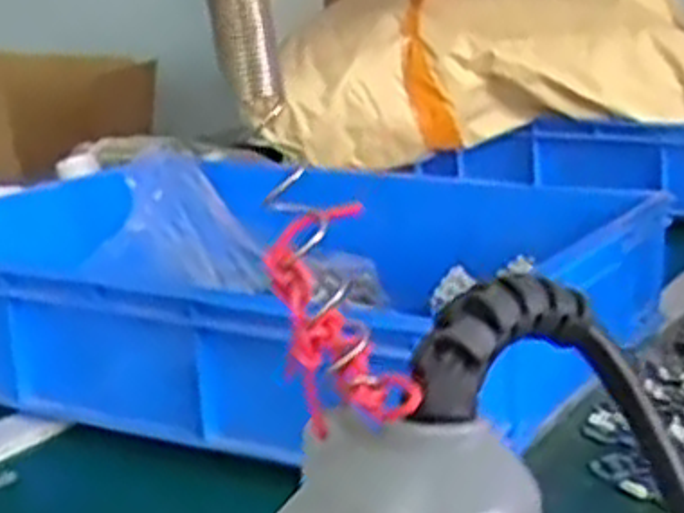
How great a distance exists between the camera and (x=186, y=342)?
817 mm

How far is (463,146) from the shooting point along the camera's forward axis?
147.2cm

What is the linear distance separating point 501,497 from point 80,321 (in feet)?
2.51

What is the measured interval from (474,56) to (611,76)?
18.5cm

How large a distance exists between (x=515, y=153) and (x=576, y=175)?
0.08 m

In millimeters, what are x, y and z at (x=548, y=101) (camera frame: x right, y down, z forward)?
(256, -193, 1426)

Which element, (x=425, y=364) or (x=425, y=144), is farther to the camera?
(x=425, y=144)

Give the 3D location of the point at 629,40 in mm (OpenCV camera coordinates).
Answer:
(362, -273, 1436)

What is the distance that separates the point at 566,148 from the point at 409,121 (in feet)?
0.66

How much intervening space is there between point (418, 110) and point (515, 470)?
1.29 metres

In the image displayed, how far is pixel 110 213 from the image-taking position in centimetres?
117.6

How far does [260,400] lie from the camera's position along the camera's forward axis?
0.80 m

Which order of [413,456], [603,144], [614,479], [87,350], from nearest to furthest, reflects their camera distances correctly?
[413,456] → [614,479] → [87,350] → [603,144]

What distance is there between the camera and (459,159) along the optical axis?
150.4 cm

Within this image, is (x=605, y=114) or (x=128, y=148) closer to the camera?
(x=605, y=114)

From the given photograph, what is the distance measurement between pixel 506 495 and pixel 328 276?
82.2 centimetres

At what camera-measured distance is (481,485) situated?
0.15m

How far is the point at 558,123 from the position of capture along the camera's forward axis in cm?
143.0

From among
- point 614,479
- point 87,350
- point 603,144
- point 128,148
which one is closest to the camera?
point 614,479

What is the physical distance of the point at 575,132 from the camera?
1.43m

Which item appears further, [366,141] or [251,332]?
[366,141]

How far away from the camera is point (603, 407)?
2.706 feet

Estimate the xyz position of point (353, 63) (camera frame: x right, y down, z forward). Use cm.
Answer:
(1.4, -23.5, 141.8)
